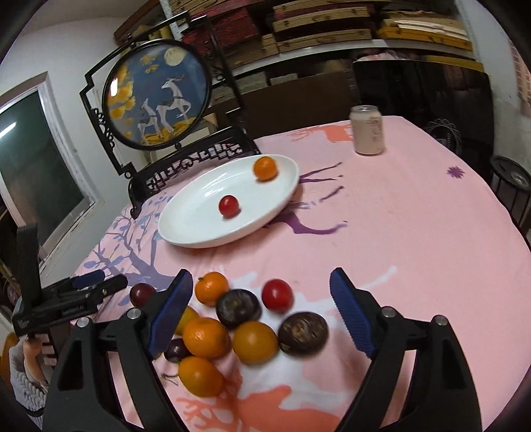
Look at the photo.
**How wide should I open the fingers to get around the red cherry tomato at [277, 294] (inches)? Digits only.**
1.1

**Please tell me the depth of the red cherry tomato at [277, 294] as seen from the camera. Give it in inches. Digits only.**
6.6

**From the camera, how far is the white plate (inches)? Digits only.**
13.9

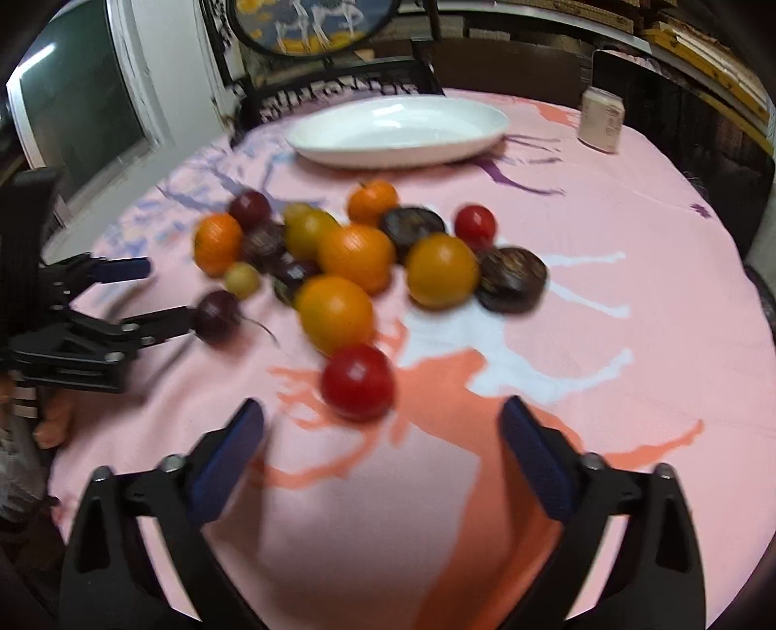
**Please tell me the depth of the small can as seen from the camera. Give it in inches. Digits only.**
9.8

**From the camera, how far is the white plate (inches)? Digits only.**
12.9

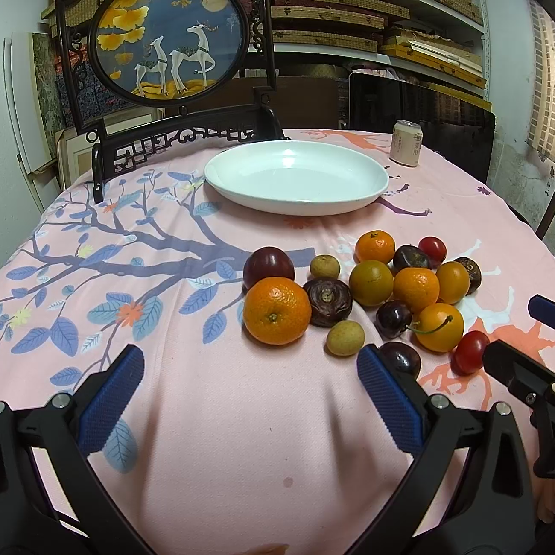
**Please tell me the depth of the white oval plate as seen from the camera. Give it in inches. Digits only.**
14.5

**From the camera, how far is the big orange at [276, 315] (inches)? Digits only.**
6.4

